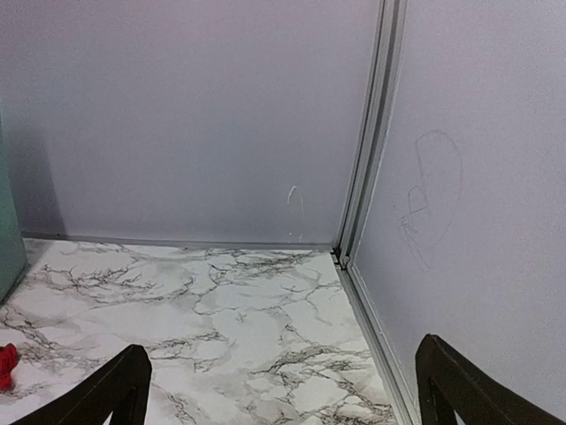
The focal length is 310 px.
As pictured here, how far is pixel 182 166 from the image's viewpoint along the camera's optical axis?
0.45 metres

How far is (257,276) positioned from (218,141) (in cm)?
20.7

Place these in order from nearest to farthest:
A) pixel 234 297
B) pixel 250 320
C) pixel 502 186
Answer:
1. pixel 502 186
2. pixel 250 320
3. pixel 234 297

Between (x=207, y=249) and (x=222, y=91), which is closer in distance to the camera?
(x=222, y=91)

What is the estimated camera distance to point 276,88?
0.42 meters

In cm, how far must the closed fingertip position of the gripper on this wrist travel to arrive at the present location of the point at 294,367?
23.9

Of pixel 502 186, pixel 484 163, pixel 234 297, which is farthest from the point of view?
pixel 234 297

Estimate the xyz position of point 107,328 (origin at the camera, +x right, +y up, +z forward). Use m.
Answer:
(-0.202, -0.142, 0.309)

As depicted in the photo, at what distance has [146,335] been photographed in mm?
313

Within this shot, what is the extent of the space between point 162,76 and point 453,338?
490 mm

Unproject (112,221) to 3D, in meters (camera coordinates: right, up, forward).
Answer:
(-0.283, -0.021, 0.479)

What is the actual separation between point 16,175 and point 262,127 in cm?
45.4

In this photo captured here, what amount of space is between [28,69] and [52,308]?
369mm

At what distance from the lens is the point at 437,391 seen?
74mm

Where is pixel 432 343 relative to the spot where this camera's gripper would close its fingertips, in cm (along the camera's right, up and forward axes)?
(5.0, 0.8, -1.0)

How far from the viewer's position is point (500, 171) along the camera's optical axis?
0.21 metres

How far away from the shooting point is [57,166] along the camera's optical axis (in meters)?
0.42

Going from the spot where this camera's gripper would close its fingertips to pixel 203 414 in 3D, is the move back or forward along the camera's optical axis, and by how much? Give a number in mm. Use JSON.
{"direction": "forward", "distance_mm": 145}

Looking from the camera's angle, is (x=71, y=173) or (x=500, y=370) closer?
(x=500, y=370)

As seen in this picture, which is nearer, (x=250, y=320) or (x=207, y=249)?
(x=250, y=320)

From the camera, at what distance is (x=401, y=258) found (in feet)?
1.26

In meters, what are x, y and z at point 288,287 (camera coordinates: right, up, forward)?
(0.018, -0.108, 0.420)

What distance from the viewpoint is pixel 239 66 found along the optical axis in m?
0.40

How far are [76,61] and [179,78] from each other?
0.17 meters

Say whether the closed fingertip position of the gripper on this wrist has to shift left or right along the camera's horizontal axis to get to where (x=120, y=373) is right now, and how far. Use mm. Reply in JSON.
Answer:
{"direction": "left", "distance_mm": 49}

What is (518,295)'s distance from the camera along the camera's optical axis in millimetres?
186

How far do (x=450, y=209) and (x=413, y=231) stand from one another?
7.9 cm
